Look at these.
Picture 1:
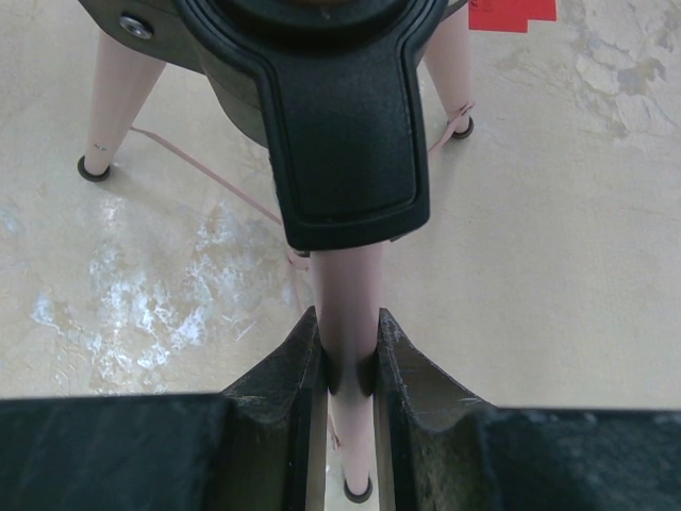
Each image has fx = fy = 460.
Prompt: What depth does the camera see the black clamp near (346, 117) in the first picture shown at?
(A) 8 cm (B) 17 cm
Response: A

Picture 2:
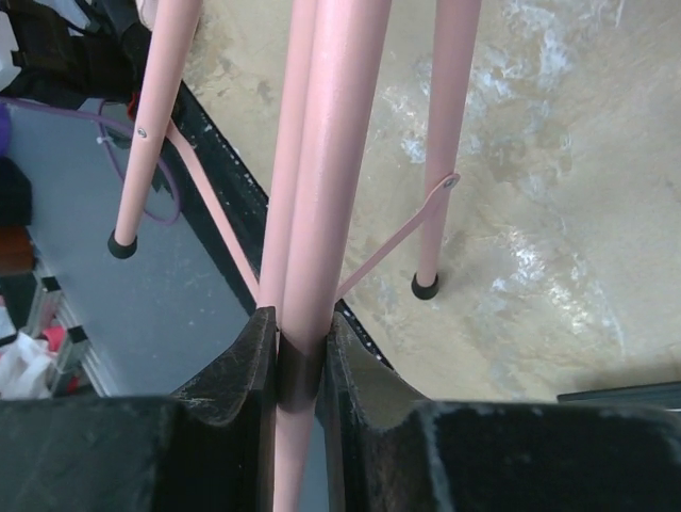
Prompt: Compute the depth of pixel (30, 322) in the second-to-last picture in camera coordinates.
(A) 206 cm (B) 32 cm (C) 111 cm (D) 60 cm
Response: B

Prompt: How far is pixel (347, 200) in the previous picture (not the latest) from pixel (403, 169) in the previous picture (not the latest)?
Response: 1 cm

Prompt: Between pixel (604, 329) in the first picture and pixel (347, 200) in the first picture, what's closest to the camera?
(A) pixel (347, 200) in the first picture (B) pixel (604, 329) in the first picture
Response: A

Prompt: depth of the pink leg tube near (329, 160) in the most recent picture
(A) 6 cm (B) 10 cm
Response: B

